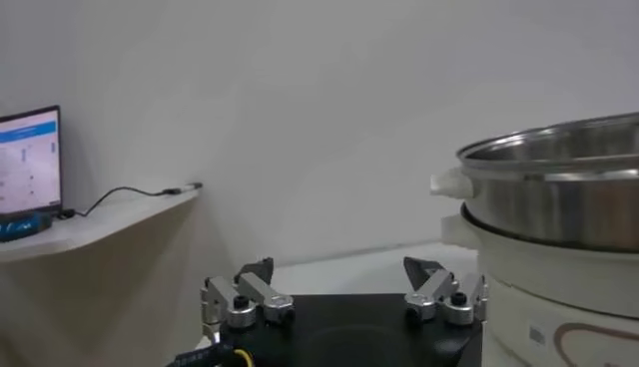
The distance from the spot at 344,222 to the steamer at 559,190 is 49 cm.
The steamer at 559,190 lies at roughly 26 cm from the camera.
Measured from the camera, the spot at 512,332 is 33 cm away.
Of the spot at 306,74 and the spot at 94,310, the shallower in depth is the spot at 306,74.
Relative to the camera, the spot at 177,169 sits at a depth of 74 cm.
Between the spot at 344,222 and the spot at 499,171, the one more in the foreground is the spot at 499,171.
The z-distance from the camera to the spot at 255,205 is 74 cm.
